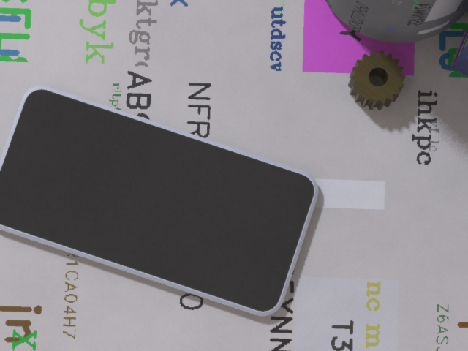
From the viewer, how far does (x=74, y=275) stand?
72.4cm

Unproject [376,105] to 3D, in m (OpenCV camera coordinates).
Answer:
(0.066, -0.032, 0.730)

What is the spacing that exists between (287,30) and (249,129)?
0.050 meters

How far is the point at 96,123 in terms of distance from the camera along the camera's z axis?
2.377ft

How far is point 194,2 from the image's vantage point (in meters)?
0.740

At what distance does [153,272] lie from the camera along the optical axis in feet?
2.349

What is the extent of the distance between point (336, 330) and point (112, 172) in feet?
0.411

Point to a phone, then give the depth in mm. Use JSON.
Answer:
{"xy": [153, 200], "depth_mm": 720}

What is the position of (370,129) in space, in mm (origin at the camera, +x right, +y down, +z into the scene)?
(63, -21, 732)

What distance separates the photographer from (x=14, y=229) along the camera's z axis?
71.9 cm

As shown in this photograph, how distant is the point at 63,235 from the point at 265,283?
9.4 centimetres

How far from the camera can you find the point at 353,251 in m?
0.725

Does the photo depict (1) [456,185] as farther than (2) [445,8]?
Yes

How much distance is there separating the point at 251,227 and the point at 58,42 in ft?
0.413

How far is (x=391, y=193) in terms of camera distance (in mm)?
729

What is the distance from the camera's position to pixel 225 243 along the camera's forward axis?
718mm

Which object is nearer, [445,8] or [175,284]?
[445,8]
